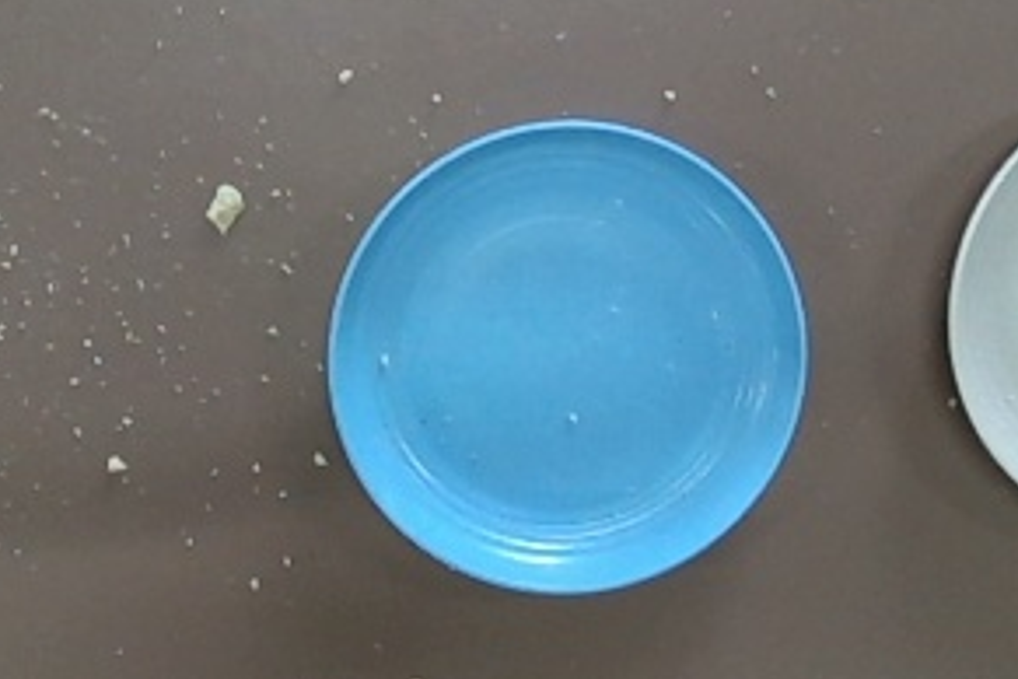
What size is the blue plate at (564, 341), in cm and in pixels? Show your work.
Real size ~ 19.7 cm
Edge pixels: (330, 358), (806, 358)
Apparent size = 806 - 330 = 476 px
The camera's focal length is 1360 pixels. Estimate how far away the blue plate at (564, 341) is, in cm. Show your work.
Distance = focal length * real size / apparent size = 1360 * 19.7 / 476 = 56.3 cm
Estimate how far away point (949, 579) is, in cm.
59.3
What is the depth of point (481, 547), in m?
0.58
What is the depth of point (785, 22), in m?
0.57
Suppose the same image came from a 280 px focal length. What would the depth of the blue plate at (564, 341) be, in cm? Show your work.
Distance = focal length * real size / apparent size = 280 * 19.7 / 476 = 11.6 cm
